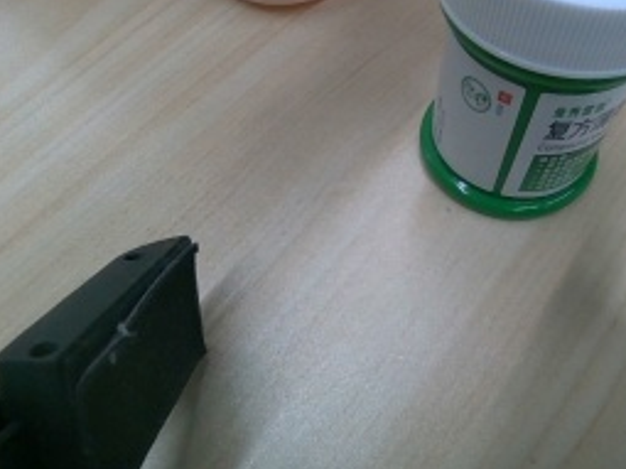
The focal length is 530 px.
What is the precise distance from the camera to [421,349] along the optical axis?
0.099 metres

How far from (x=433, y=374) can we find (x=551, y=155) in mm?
45

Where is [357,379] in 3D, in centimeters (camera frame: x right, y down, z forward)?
(0.8, 2.6, 9.7)

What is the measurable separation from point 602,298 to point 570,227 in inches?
0.64

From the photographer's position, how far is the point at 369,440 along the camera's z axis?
0.303 feet

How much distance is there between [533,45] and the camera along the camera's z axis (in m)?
0.070

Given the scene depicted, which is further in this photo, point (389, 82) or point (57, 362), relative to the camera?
point (389, 82)

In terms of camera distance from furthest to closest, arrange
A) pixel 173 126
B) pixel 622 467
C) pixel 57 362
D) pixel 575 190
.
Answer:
pixel 173 126 → pixel 575 190 → pixel 622 467 → pixel 57 362

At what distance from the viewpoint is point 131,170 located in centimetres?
12.3

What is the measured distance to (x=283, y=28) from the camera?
140 mm

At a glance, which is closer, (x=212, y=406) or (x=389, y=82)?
(x=212, y=406)

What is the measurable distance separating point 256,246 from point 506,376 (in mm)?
55

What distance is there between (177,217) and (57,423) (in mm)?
61

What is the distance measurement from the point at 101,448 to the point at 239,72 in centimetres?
9.6

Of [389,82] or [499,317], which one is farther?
[389,82]

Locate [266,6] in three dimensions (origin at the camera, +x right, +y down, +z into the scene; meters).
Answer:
(-0.012, -0.062, 0.145)

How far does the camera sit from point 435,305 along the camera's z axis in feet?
0.335

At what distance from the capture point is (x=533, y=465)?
0.087 m

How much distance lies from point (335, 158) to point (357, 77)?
25 mm

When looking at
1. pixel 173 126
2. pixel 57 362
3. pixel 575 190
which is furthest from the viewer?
pixel 173 126

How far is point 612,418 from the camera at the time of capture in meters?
0.089

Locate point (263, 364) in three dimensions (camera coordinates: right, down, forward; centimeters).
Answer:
(-0.9, 2.4, 10.0)

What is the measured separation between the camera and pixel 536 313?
3.92 inches
